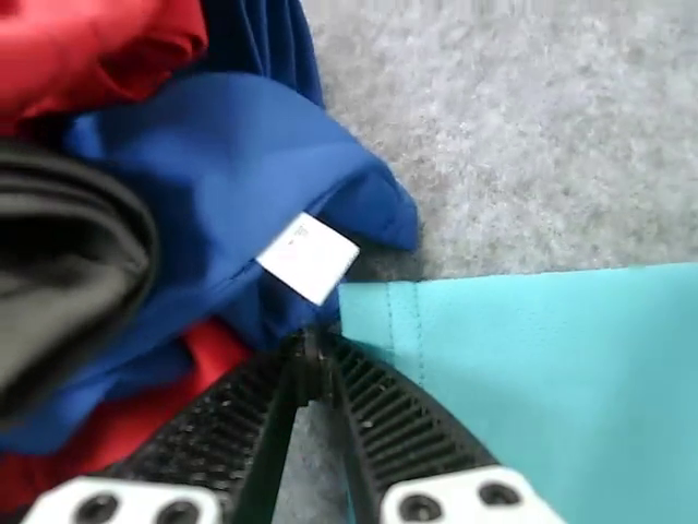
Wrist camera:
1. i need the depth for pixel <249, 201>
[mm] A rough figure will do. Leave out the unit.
103
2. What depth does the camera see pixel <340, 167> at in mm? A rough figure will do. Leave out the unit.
105
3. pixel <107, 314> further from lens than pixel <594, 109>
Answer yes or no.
No.
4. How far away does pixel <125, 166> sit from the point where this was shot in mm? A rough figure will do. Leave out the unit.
107
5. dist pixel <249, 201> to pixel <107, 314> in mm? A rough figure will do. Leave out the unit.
35
